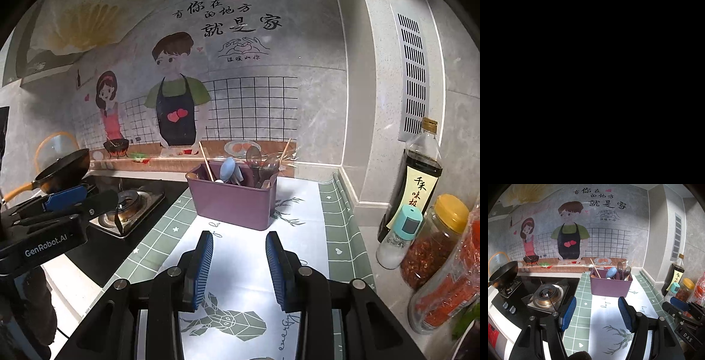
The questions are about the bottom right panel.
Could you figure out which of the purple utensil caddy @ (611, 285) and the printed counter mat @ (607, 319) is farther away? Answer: the purple utensil caddy
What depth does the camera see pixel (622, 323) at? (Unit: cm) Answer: 26.7 centimeters
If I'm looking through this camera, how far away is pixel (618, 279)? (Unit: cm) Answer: 41.7 centimeters
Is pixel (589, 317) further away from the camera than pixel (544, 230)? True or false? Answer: false
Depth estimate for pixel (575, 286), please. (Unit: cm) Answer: 45.7 centimeters
